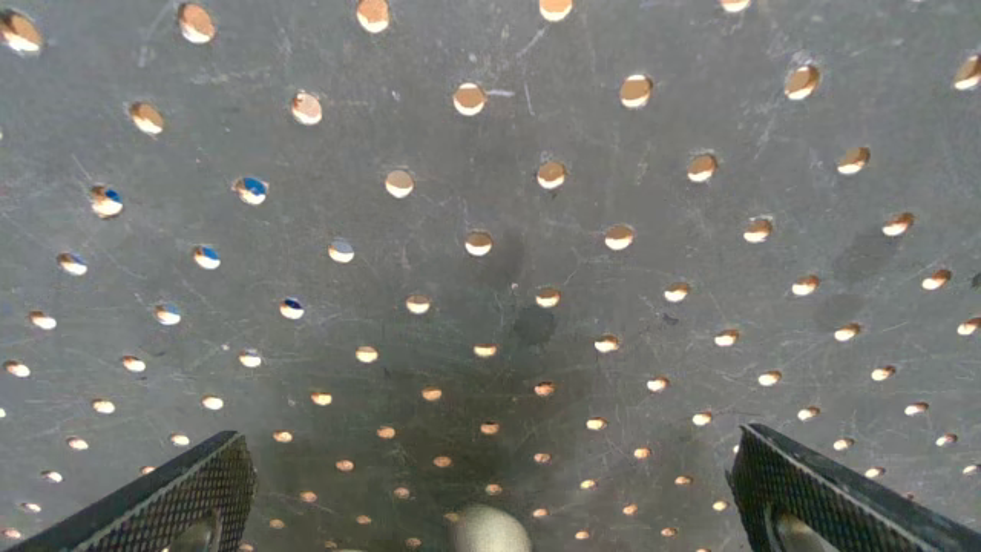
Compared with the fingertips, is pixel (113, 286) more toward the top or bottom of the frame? top
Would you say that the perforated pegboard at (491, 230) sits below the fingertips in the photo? no
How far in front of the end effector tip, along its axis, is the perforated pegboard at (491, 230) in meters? 0.020 m
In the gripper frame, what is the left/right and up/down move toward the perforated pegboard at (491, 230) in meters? 0.001 m right, then 0.040 m up
